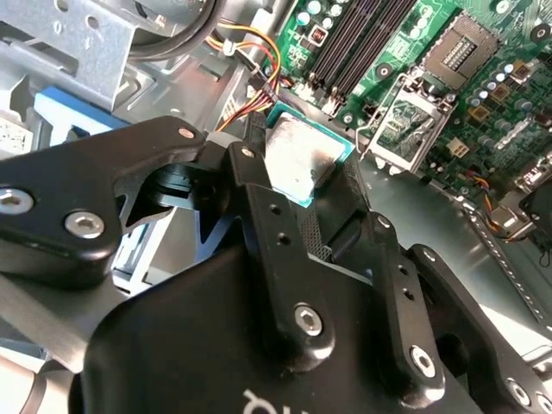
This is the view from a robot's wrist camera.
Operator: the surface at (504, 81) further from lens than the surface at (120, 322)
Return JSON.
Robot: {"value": true}
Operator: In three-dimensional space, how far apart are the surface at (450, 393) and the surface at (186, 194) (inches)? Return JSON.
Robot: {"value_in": 3.6}
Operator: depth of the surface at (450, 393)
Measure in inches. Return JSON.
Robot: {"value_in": 3.0}
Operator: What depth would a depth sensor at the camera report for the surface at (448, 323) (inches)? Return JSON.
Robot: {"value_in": 4.2}
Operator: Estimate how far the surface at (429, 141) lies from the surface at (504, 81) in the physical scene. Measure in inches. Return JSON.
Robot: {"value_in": 2.7}
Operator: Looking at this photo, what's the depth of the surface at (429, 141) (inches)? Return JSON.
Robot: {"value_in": 10.7}
